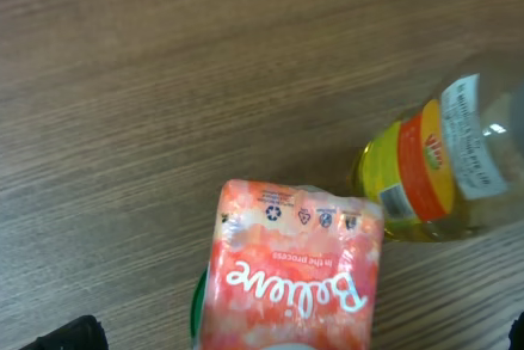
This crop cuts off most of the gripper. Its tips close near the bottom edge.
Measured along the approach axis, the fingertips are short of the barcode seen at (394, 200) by 0.083 metres.
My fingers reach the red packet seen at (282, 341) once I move 0.007 metres to the left, 0.019 metres down and 0.017 metres forward.
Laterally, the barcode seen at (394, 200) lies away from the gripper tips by 0.039 metres to the right.
